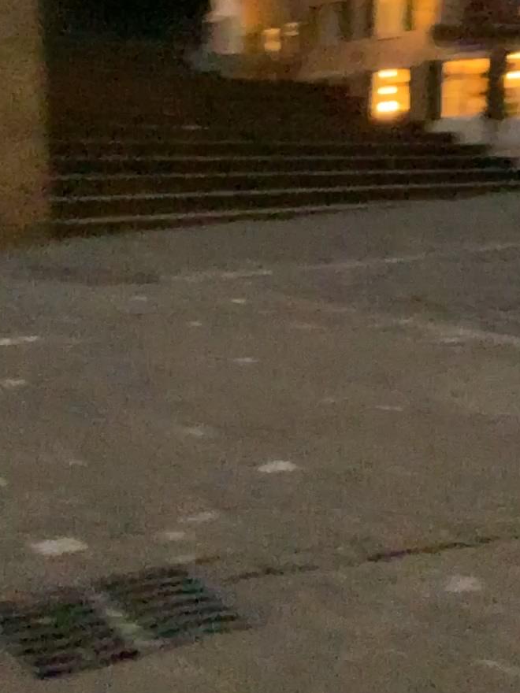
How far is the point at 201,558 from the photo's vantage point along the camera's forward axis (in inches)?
114

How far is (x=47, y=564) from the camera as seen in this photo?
2.87 meters

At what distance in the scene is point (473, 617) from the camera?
2.48 m

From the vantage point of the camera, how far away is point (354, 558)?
287 cm

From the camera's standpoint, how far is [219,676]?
2.26 m

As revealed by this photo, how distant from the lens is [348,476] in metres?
3.50

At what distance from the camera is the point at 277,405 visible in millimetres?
4227
